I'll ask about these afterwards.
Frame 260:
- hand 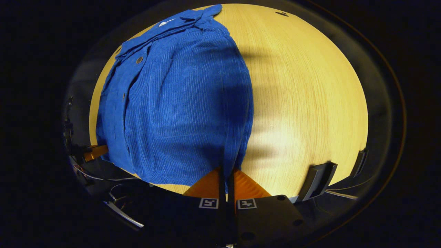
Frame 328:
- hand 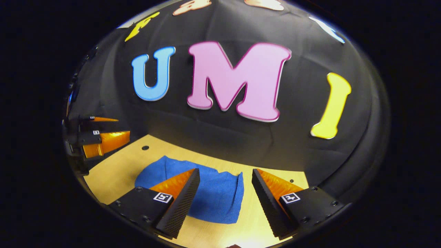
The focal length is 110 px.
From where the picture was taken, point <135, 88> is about 45.5 cm away.
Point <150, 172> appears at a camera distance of 40.4 cm.
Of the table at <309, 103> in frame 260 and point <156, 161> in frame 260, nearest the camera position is the table at <309, 103> in frame 260.
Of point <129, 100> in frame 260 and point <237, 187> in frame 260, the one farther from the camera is point <129, 100> in frame 260.
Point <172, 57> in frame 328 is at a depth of 34.5 cm.
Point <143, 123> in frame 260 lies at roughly 15.0 cm from the camera.
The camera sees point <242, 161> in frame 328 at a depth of 53.4 cm.
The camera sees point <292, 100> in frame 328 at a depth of 30.8 cm.
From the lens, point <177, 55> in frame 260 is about 13.7 cm away.
